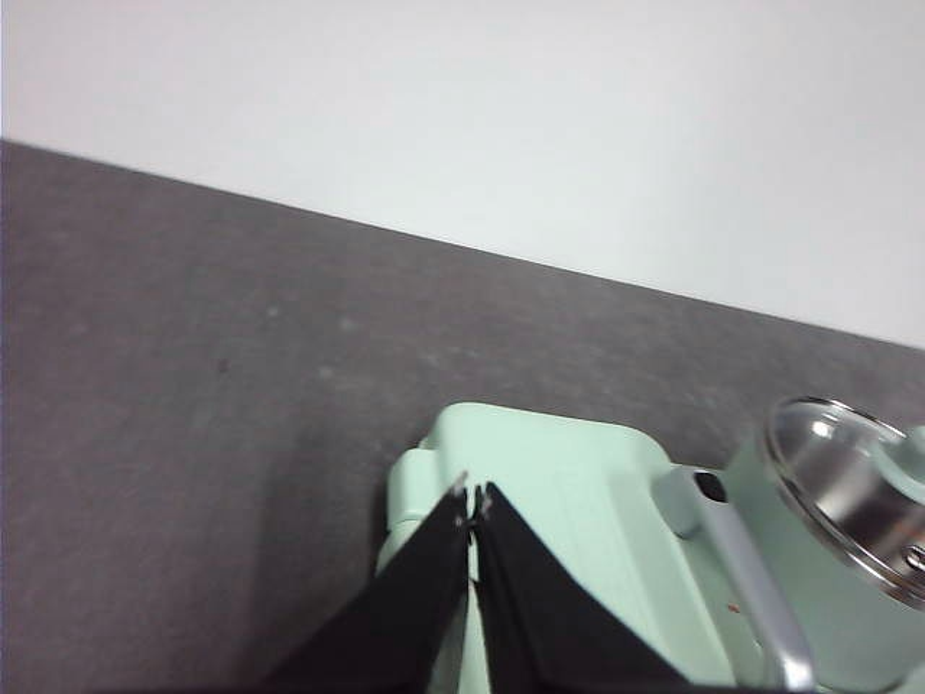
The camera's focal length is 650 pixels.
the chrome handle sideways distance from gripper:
12 cm right.
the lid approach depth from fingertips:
27 cm.
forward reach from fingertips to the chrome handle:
20 cm.
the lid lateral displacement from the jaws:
24 cm right.
